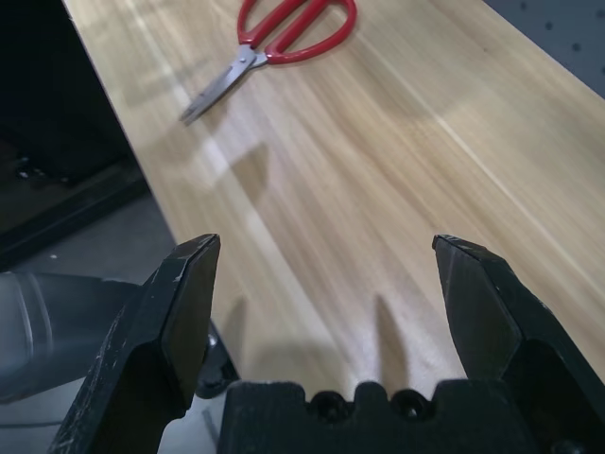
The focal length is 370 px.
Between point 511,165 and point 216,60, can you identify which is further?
point 216,60

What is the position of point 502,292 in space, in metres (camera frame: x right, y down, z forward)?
(0.048, 0.016, 0.089)

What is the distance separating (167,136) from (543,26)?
0.272 meters

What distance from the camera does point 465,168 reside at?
0.769 ft

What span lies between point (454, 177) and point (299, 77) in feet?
0.441

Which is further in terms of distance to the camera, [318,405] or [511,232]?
[511,232]

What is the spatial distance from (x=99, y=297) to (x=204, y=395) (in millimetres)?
484

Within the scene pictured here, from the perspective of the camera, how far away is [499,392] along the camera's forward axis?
61 millimetres

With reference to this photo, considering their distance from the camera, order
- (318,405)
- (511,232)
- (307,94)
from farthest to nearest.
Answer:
(307,94)
(511,232)
(318,405)

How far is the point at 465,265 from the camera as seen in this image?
10.5 cm

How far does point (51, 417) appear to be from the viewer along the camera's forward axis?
0.824 m

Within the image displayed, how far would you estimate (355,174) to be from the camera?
24.1 centimetres

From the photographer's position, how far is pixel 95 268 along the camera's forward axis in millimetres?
868

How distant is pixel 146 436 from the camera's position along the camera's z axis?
0.077 metres

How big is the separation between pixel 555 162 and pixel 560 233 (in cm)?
4.8

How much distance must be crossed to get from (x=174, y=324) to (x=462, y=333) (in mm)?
76

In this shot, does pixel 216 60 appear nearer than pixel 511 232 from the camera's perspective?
No

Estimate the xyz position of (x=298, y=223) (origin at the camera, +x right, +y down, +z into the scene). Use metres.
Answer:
(-0.001, 0.000, 0.231)

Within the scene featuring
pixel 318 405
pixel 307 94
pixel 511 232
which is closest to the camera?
pixel 318 405

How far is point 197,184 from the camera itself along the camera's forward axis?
0.249 meters

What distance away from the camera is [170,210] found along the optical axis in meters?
0.243

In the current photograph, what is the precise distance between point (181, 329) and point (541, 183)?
226 millimetres

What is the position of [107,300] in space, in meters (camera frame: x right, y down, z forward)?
(-0.172, 0.068, 0.333)
